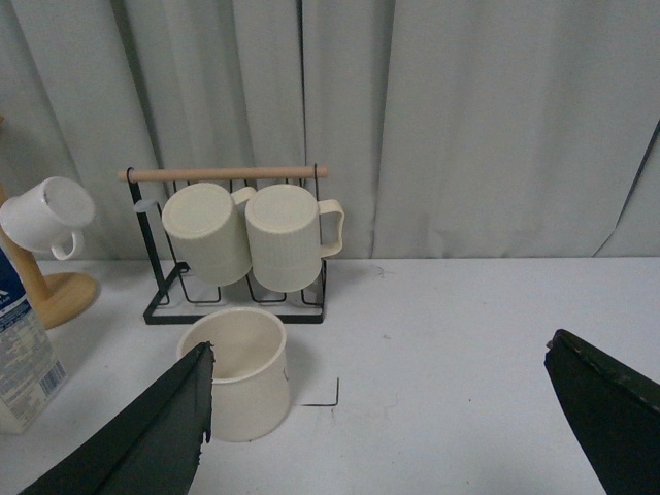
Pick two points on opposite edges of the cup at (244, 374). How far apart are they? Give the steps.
Real size: about 12.0 cm
Edges: (217, 312), (270, 432)
Apparent size = sqrt((270 - 217)^2 + (432 - 312)^2) = 131 px
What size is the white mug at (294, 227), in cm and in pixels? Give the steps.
Real size: about 11.7 cm
Edges: (294, 186), (294, 290)
Apparent size = 290 - 186 = 104 px
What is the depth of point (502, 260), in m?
0.621
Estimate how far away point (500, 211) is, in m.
0.569
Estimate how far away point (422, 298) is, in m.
0.546
